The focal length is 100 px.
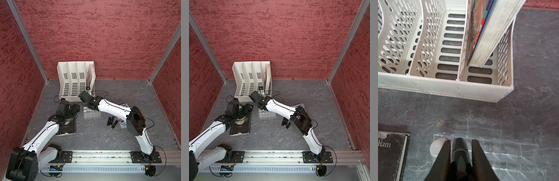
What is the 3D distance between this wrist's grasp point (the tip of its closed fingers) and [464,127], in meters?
0.124

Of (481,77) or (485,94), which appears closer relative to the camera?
(485,94)

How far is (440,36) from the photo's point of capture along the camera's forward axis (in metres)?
0.277

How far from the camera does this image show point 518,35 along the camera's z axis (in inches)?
11.35

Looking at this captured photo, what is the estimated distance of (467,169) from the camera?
0.067 m

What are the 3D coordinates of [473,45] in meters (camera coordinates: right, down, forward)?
(0.008, -0.079, 0.190)

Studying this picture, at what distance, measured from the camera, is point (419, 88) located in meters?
0.200

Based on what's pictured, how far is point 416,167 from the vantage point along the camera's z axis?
194 mm

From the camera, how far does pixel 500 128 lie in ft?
0.719

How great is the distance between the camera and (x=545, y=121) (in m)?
0.227

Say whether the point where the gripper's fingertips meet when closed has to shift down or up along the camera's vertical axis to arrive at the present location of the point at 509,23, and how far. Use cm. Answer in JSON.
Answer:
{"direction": "up", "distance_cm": 13.4}

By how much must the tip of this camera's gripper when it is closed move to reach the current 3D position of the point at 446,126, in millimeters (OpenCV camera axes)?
(-41, 23, 121)

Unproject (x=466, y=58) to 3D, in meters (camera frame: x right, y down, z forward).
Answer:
(-0.007, -0.071, 0.239)

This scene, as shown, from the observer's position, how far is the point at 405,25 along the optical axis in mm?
255

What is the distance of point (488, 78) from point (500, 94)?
0.255 ft

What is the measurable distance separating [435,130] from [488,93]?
13.6 cm

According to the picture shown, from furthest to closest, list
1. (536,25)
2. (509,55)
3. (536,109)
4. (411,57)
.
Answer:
1. (536,25)
2. (411,57)
3. (536,109)
4. (509,55)

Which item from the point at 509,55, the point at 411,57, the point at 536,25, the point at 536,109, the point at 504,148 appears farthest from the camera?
the point at 536,25

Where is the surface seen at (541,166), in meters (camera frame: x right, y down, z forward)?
(0.135, 0.131, 0.203)

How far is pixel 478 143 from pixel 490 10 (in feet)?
0.466

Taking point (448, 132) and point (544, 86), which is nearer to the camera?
point (448, 132)

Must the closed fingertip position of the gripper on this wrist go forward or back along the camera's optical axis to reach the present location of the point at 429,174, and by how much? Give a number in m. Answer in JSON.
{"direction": "back", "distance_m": 0.037}

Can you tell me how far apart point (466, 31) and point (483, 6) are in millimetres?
54

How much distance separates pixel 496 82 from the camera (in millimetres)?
243

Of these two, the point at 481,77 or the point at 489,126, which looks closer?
the point at 489,126

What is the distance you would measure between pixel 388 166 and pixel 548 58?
411mm

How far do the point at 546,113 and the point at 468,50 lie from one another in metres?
0.212
